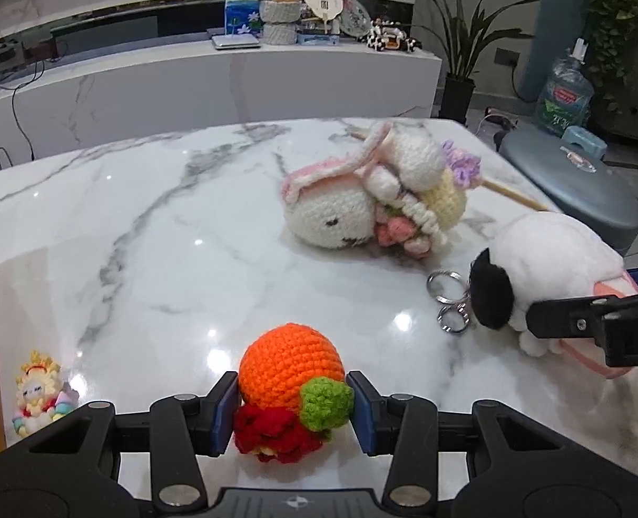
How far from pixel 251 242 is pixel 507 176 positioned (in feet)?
0.945

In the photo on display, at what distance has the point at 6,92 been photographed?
89.1cm

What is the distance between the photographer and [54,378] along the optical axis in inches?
6.01

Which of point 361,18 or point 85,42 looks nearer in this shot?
point 85,42

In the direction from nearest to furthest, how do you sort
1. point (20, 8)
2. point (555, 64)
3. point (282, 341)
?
point (282, 341) → point (20, 8) → point (555, 64)

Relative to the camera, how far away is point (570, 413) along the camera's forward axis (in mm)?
181

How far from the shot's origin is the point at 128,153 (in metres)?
0.350

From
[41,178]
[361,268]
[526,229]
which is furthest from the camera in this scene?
[41,178]

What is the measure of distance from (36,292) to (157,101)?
42.85 inches

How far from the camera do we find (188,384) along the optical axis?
0.179 metres

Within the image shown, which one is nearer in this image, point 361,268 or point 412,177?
point 412,177

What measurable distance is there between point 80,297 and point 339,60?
1.248 meters

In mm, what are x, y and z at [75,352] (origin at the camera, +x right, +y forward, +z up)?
(-134, 182, -50)

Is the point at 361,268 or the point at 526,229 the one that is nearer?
the point at 526,229

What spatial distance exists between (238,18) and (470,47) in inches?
35.83

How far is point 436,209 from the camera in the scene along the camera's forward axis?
0.233 m

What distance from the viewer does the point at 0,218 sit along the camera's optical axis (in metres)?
0.265

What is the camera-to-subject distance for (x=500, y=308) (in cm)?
18.6

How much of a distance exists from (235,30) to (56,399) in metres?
1.438

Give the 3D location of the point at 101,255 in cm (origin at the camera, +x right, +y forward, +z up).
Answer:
(-14.9, 24.1, 0.4)

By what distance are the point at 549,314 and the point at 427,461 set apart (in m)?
0.136

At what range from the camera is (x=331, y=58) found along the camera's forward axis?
1208mm

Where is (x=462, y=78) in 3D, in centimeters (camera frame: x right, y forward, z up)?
(60.0, 144.2, 75.6)
